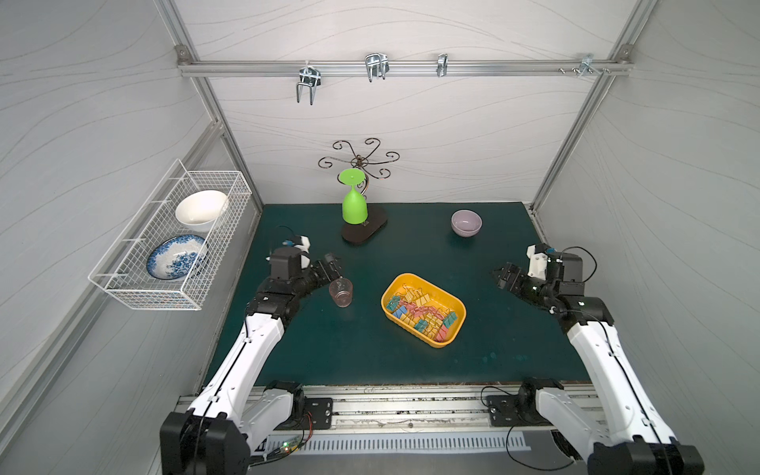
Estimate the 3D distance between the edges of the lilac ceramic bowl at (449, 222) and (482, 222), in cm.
12.8
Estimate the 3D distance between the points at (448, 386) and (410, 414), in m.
0.13
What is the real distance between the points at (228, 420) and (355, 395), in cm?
44.4
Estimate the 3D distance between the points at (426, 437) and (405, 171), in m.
0.87
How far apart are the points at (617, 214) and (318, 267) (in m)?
0.86
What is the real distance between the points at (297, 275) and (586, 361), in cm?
57.0
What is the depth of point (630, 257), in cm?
79.8
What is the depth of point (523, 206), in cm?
127.1
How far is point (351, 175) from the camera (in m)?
0.86
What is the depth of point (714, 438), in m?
0.60
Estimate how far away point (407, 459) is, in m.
0.69
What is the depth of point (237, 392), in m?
0.43
